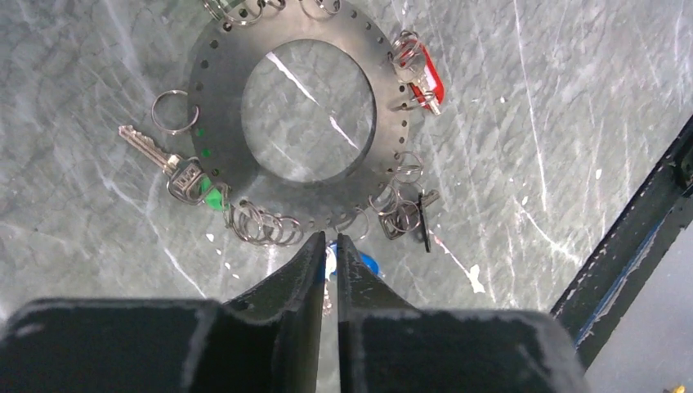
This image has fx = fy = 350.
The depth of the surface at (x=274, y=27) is 7.7 in.
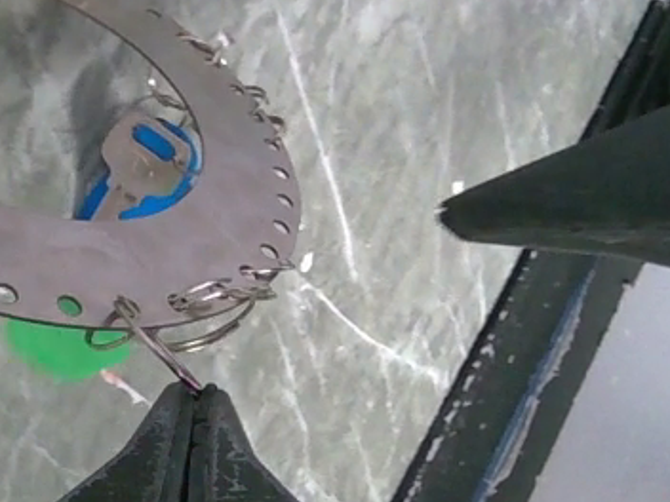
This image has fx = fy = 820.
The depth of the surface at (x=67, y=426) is 10.2 in.
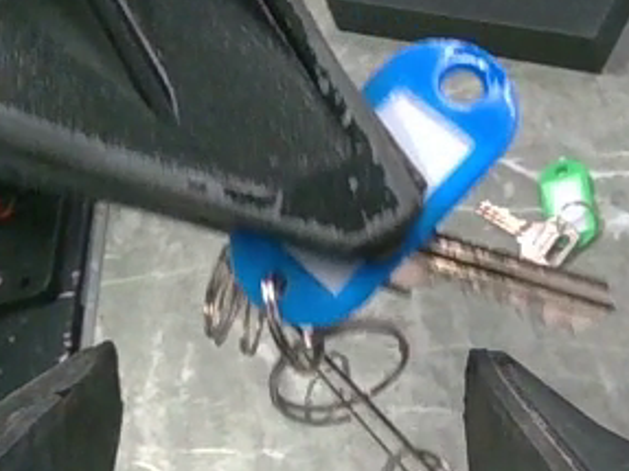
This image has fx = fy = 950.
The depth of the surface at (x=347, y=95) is 5.1 in.
